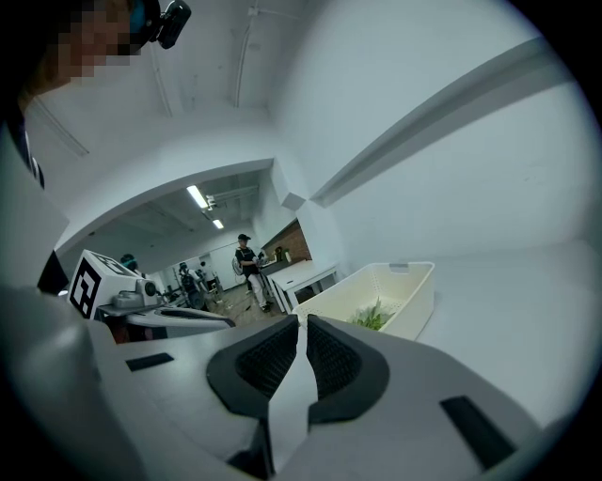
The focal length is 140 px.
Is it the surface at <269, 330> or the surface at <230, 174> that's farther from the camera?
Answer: surface at <230, 174>
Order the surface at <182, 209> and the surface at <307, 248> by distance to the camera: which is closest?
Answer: surface at <307, 248>
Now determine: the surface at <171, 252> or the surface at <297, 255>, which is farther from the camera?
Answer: surface at <171, 252>
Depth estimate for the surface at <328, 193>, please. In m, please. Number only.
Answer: 1.42
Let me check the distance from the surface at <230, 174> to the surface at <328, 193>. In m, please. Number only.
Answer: 1.25
